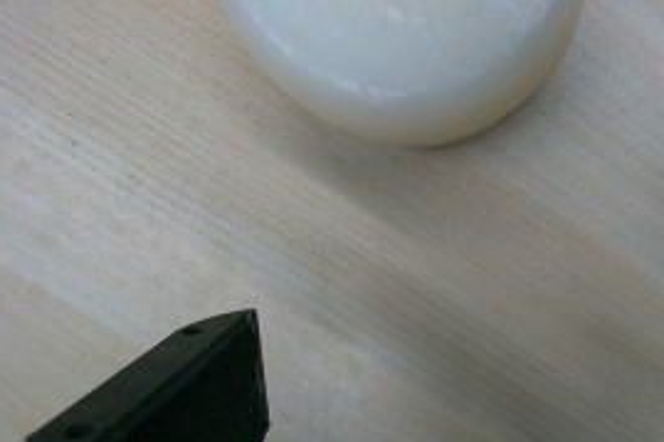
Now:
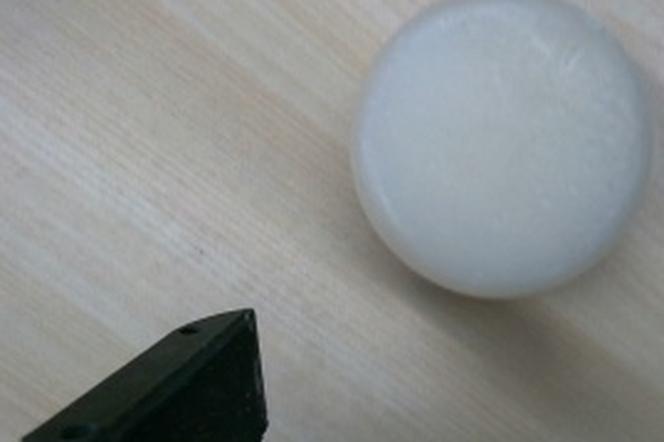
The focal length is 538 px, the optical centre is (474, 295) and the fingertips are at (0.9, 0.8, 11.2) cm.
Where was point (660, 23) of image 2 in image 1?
out of view
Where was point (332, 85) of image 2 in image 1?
out of view
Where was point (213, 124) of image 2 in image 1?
out of view
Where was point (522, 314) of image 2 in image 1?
[463, 184]
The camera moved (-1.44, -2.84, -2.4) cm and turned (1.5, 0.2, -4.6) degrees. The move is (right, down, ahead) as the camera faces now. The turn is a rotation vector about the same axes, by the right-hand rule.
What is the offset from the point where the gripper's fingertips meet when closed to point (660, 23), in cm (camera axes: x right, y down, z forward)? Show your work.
Match in image 1: out of view, so can't triangulate
Estimated depth ≈ 14.2 cm
Right of the camera ≈ 5.0 cm
Down from the camera ≈ -7.3 cm
Offset = (right, down, depth) - fingertips = (5.0, -7.3, 14.2) - (0.9, 0.8, 11.2) = (4.1, -8.1, 3.0) cm
If I closed now, would that point be between the fingertips? no
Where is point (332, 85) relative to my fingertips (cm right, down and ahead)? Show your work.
Match in image 1: out of view, so can't triangulate
Estimated depth ≈ 14.3 cm
Right of the camera = (x - centre x) × depth / focal length = (332 - 474) × 14.3 / 538 = -3.8 cm
Down from the camera = (y - centre y) × depth / focal length = (85 - 295) × 14.3 / 538 = -5.6 cm
Offset = (right, down, depth) - fingertips = (-3.8, -5.6, 14.3) - (0.9, 0.8, 11.2) = (-4.7, -6.4, 3.1) cm
If I closed now, would that point be between the fingertips? no
